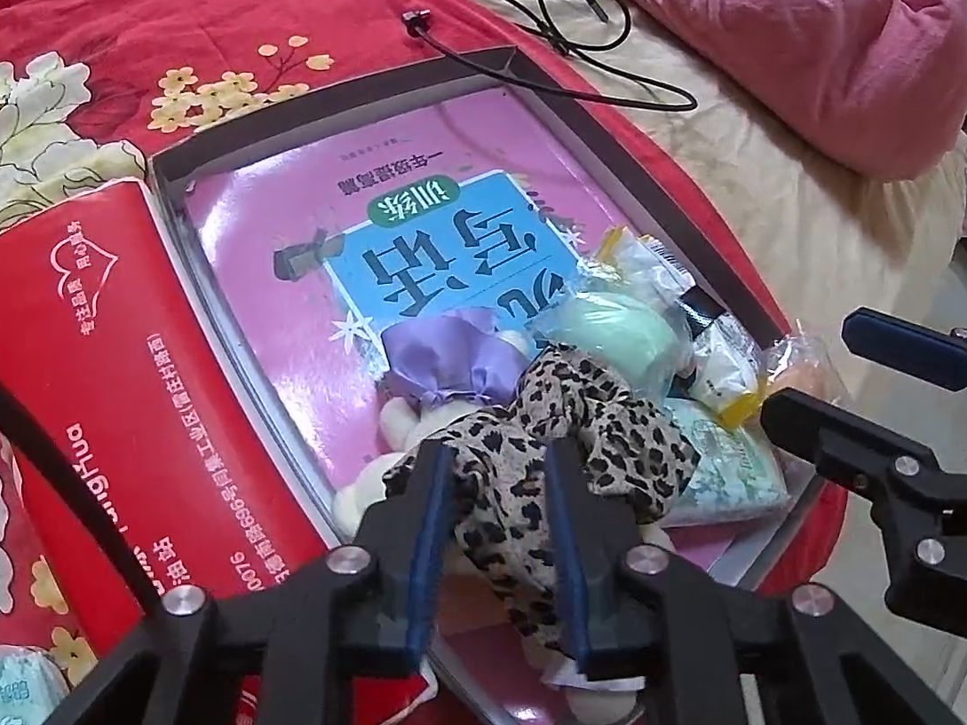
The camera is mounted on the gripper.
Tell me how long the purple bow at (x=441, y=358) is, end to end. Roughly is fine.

0.05m

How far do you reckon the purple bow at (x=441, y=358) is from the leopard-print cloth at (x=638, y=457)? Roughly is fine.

0.08m

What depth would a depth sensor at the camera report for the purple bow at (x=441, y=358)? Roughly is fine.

0.19m

